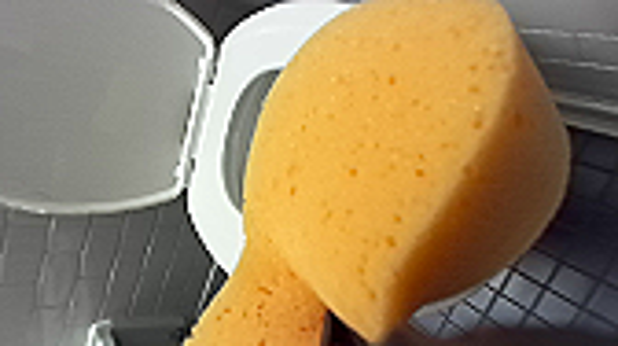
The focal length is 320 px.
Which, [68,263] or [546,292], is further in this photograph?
[68,263]

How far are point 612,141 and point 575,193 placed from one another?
0.318 ft

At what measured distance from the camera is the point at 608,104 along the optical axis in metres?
0.49

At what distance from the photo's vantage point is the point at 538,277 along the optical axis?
543 millimetres

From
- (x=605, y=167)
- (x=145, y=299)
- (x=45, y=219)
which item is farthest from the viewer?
(x=145, y=299)

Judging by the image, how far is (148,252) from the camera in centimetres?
93.4

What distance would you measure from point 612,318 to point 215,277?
1.02 meters

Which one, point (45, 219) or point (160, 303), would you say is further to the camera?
point (160, 303)

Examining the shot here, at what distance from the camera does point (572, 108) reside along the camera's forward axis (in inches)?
21.09

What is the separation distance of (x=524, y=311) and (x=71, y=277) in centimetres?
101.3

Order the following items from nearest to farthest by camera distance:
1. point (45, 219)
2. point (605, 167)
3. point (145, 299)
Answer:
point (605, 167) → point (45, 219) → point (145, 299)

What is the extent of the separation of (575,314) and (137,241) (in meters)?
0.97

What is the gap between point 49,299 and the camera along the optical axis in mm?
808

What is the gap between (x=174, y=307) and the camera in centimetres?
107.3

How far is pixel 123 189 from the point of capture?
540 mm

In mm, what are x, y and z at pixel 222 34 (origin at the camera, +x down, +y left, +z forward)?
(-349, 192, 793)

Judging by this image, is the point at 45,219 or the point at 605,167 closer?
the point at 605,167

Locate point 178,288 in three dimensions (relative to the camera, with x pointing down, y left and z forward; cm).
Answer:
(37.1, 40.0, 105.2)

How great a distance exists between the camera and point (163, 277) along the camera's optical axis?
1.00 m

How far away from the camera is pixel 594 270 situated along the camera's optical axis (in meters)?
0.49

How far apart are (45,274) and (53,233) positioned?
0.11 metres

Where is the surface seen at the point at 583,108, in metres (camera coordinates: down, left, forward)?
(-0.111, -0.466, 0.525)
